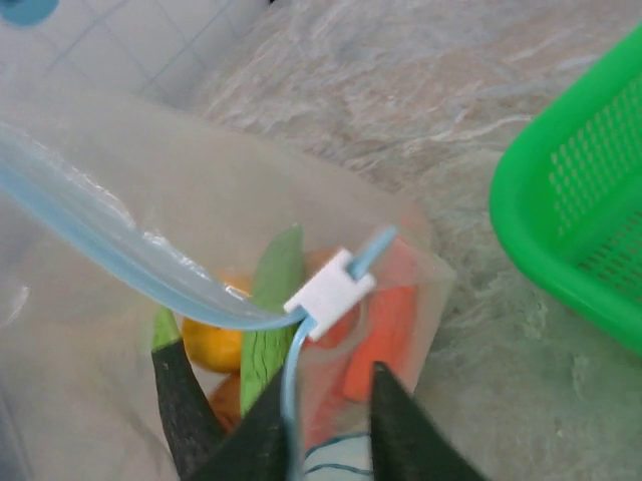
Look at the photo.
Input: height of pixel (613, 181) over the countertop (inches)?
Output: 1.0 inches
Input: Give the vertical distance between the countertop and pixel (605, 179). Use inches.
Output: 1.3 inches
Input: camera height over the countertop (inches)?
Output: 10.9 inches
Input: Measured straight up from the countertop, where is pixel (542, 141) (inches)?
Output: 3.8 inches
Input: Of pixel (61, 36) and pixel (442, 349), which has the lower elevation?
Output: pixel (442, 349)
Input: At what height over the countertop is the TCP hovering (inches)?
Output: 7.2 inches
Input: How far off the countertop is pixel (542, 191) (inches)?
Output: 2.9 inches
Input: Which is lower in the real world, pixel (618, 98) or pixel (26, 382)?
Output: pixel (26, 382)
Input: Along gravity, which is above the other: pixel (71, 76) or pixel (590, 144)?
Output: pixel (71, 76)
